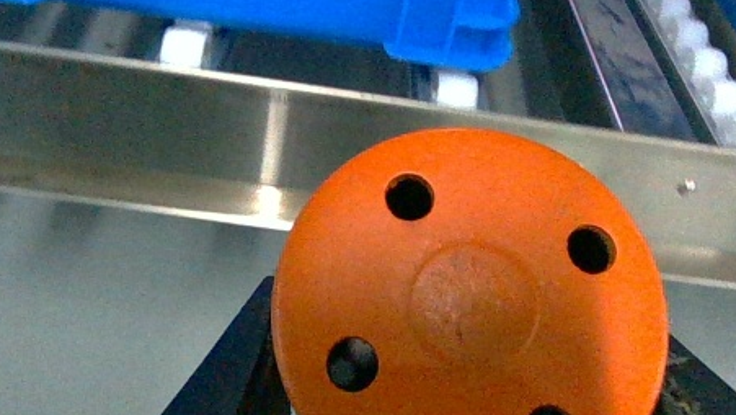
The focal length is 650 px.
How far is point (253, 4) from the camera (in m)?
0.32
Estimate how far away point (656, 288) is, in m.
0.07
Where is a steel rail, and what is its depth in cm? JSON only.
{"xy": [59, 124], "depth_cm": 29.2}
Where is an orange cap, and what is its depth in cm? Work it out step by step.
Location: (469, 322)
Edge pixels: (271, 327), (668, 327)
Apparent size = 668 - 271 = 397 px
Physical size: about 4.4 cm
Depth = focal length * physical size / apparent size = 650 * 4.4 / 397 = 7.2 cm
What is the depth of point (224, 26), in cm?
34.1
